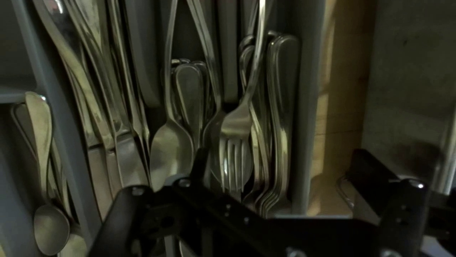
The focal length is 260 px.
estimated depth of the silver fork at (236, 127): 8.2 inches
